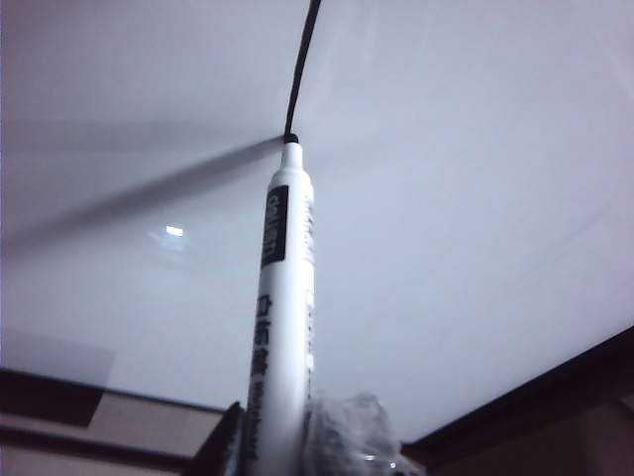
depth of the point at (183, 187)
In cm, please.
Roughly 18.6 cm from the viewpoint.
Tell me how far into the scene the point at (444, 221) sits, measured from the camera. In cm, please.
18.9 cm, roughly.
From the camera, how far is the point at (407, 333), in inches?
11.0 in from the camera.
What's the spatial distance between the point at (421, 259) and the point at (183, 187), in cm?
Roughly 11.2 cm in a straight line.
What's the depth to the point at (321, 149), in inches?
6.4 in from the camera.
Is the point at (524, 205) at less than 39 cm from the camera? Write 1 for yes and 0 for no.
1
